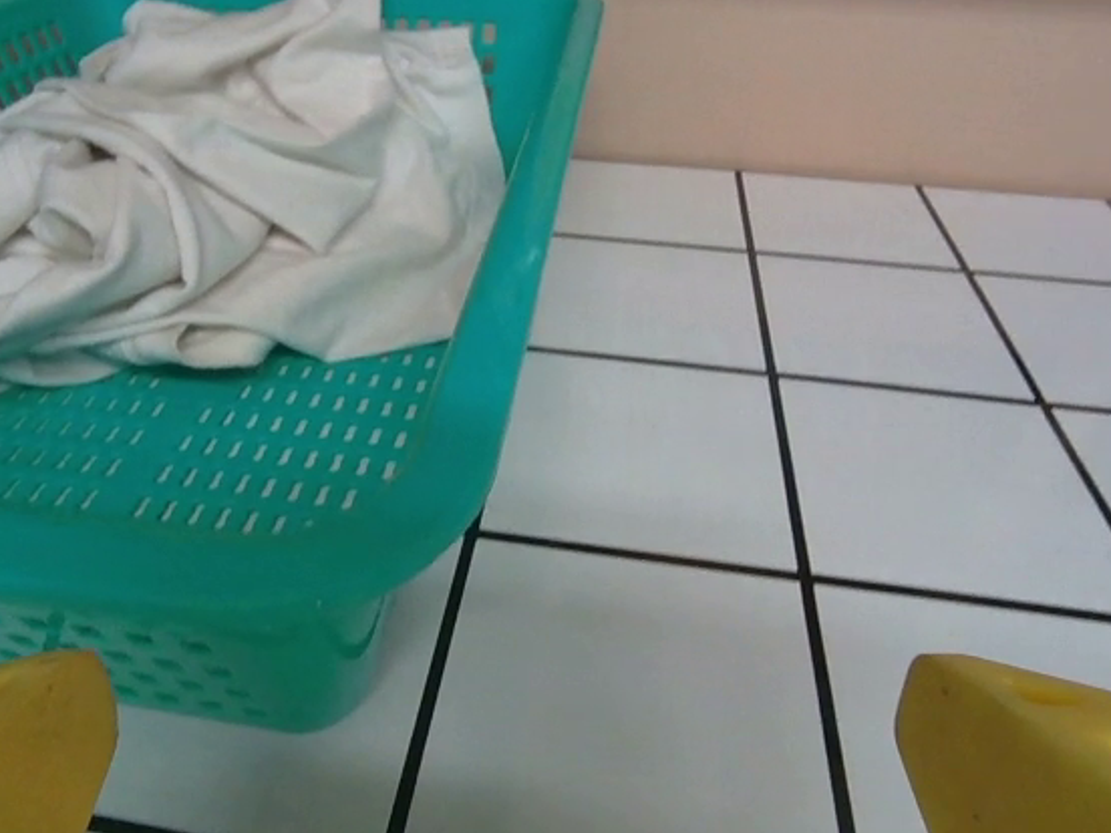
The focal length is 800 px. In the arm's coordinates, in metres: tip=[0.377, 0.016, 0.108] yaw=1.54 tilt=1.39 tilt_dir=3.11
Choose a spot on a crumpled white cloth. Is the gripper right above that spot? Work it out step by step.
Crumpled white cloth: at (196, 198)
Where the gripper would land: below the image
Offset right in the image ≈ -0.101 m
Offset up in the image ≈ 0.195 m
Image right, in the arm's axes = (cos(yaw), sin(yaw)) = (cos(1.54), sin(1.54)) = (0.031, 1.000)
Image up, in the arm's axes = (-sin(yaw), cos(yaw)) = (-1.000, 0.031)
Move = offset right × image right + offset up × image up = -0.101 × (0.031, 1.000) + 0.195 × (-1.000, 0.031) = (-0.198, -0.095) m
New position = tip + move = (0.377, 0.016) + (-0.198, -0.095) = (0.179, -0.079) m
Length of the move = √((-0.198)² + (-0.095)²) = 0.220 m
Lined up (within 0.02 m)? 0.220 ≥ 0.02, so no
